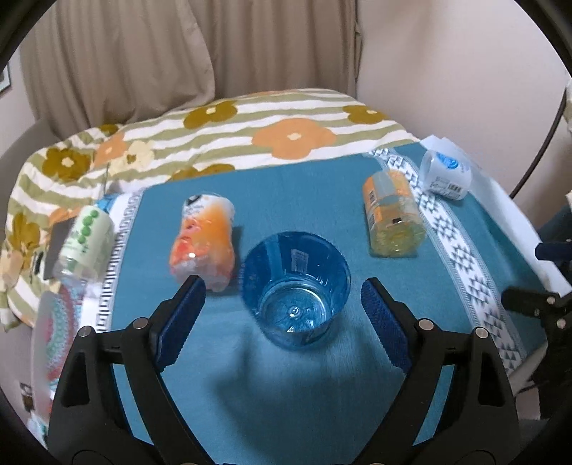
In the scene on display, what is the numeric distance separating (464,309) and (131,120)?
5.616 feet

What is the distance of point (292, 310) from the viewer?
0.585ft

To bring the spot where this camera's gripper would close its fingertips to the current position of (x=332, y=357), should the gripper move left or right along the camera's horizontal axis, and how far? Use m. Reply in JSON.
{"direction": "right", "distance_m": 0.041}

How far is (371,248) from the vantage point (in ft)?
0.747

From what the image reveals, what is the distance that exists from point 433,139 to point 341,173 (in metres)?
0.258

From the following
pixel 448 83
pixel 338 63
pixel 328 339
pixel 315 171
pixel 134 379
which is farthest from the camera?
pixel 338 63

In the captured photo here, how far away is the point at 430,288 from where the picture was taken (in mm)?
189

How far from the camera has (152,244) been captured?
0.241 meters

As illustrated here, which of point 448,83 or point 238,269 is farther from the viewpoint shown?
point 448,83

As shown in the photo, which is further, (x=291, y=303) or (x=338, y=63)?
(x=338, y=63)

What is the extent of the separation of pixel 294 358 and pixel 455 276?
200mm

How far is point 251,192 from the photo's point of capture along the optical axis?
0.293 m

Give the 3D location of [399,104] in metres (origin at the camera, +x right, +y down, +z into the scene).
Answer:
(0.583, -0.581, 0.897)

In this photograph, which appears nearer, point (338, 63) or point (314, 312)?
point (314, 312)

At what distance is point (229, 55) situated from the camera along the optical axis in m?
0.995

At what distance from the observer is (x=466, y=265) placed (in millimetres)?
200

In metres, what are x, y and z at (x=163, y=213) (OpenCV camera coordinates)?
(-0.168, -0.008, 0.275)

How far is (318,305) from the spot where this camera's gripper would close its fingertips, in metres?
0.068

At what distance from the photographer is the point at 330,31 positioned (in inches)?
38.26

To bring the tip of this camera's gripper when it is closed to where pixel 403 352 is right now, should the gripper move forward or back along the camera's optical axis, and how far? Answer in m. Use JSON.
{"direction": "back", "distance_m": 0.069}

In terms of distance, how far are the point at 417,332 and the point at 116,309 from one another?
0.901ft

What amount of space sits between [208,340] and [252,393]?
0.206 feet

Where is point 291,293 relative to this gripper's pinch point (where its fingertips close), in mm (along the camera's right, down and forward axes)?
(6, 30, 55)

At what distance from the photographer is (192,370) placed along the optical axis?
0.149 m

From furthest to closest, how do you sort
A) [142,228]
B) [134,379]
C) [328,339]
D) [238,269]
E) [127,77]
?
[127,77]
[142,228]
[238,269]
[328,339]
[134,379]

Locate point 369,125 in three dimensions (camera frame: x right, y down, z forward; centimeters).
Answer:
(34.0, -37.8, 78.3)

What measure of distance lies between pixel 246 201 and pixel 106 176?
787mm
